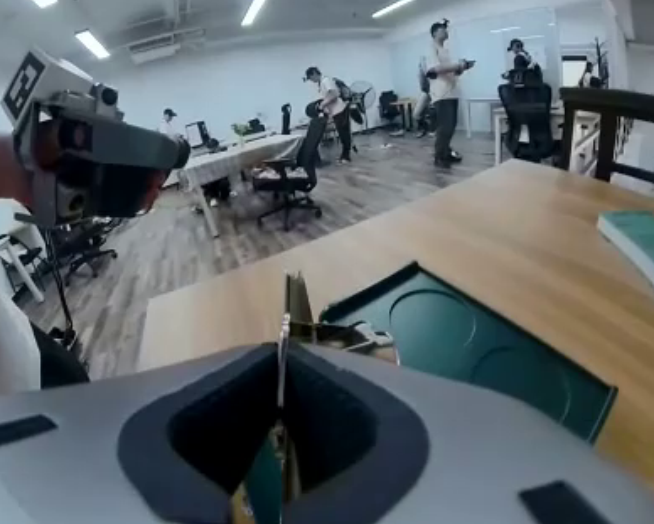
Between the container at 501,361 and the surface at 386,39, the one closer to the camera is the container at 501,361.
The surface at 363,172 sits 3.44 meters from the camera.
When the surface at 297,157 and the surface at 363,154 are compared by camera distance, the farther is the surface at 363,154.
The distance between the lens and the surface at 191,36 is 3.16 meters.
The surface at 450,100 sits 2.77 meters from the camera.
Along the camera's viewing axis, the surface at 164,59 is 3.36 meters out.
